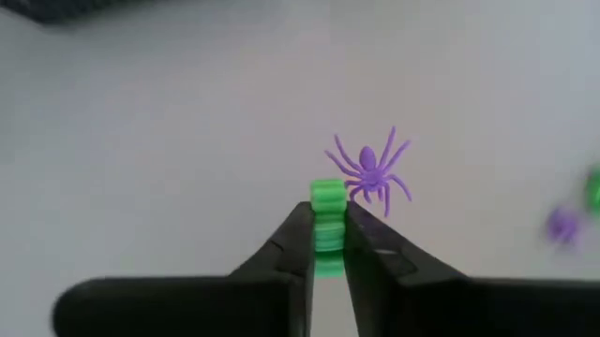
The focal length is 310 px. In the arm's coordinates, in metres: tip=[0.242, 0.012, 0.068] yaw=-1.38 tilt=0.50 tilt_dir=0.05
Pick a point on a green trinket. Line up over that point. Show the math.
Green trinket: at (328, 217)
Spot straight below the gripper: (329, 219)
Gap right in the picture: about -0.002 m
Gap up in the picture: about 0.000 m
Picture right, in the arm's axes = (cos(yaw), sin(yaw)) = (cos(-1.38), sin(-1.38)) = (0.190, -0.982)
Picture up, in the arm's axes = (-sin(yaw), cos(yaw)) = (0.982, 0.190)
Move = gap right * picture right + gap up * picture up = -0.002 * (0.190, -0.982) + 0.000 * (0.982, 0.190) = (0.000, 0.002) m
New position = tip + move = (0.242, 0.012) + (0.000, 0.002) = (0.242, 0.014) m
Length of the move = sqrt(0.000^2 + 0.002^2) = 0.002 m
Already lined up (within 0.02 m)? 0.002 < 0.02, so yes
